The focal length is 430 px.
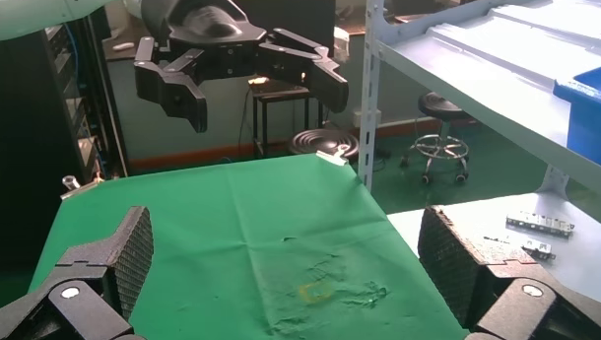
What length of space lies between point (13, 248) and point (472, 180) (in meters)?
2.57

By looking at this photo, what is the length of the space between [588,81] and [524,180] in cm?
262.0

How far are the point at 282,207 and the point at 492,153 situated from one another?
2.61 m

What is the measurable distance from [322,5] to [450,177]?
4.306ft

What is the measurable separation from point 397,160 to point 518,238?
6.903ft

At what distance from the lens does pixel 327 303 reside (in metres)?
0.61

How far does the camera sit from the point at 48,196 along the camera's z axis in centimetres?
182.7

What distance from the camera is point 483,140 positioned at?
3241 mm

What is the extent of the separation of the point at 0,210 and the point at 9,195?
0.09 metres

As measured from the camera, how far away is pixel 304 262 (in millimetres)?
685

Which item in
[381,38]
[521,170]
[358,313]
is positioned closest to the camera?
[358,313]

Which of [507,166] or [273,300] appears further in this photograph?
[507,166]

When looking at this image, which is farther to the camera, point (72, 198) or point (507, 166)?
point (507, 166)

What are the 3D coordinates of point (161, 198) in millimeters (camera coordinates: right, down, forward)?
(-285, 58, 855)

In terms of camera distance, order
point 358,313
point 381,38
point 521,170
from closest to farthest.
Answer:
point 358,313
point 381,38
point 521,170

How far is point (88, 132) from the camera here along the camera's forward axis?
2.34 meters

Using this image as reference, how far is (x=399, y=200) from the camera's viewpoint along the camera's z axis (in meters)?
2.57

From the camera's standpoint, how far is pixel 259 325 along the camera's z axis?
56.8 centimetres

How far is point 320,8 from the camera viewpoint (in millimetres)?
2612

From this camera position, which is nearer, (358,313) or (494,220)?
(358,313)

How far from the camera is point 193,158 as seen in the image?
2.85 metres

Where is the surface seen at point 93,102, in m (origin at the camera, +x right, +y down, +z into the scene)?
(-1.098, -0.356, 2.204)

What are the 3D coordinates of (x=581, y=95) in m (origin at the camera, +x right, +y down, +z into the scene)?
(0.222, -0.059, 0.363)
